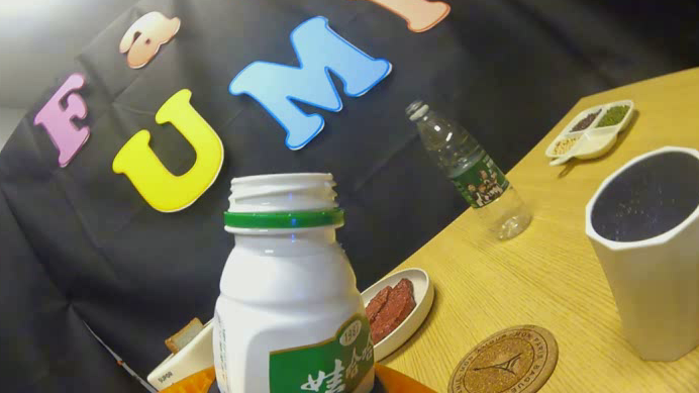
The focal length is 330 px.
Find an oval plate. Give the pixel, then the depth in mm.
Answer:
(398, 309), 347 mm

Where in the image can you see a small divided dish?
(591, 130)

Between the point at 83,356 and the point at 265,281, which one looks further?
the point at 83,356

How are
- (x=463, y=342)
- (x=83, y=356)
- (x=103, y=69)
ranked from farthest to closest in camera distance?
1. (x=103, y=69)
2. (x=83, y=356)
3. (x=463, y=342)

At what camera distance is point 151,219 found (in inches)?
29.35

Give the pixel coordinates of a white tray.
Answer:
(186, 353)

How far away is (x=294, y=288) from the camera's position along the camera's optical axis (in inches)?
3.49

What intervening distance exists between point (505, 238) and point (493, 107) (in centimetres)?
53.0

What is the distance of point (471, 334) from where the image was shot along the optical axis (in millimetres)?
241

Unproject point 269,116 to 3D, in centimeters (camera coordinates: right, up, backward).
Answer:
(-18.7, 22.6, -76.8)

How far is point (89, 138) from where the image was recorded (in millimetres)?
778

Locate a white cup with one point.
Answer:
[656, 254]

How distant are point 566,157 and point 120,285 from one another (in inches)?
40.07

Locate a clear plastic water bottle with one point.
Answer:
(472, 173)

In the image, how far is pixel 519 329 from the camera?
0.196 meters

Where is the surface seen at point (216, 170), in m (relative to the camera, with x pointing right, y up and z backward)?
(-0.318, 0.079, -0.757)

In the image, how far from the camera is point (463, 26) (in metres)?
0.774

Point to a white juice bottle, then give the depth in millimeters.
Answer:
(292, 334), 84 millimeters

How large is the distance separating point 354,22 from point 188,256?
32.62 inches

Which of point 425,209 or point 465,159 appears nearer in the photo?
point 465,159

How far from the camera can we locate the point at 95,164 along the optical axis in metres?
0.767

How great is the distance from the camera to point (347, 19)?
2.615 feet

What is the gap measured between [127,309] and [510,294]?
0.881 m
